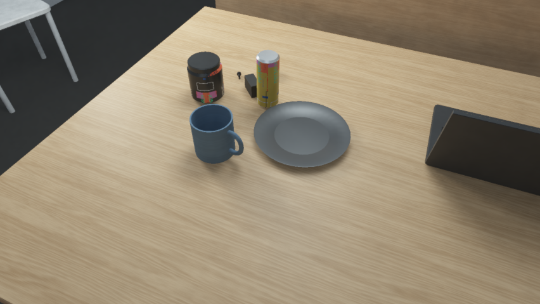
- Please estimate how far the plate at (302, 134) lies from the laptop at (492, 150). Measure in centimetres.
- 37.8 cm
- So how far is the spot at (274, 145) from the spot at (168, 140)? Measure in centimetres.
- 24.0 cm
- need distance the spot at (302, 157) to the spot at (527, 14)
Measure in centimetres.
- 76.5 cm
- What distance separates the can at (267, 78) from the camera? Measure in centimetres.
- 88.4 cm
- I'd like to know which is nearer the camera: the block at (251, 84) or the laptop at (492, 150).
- The laptop
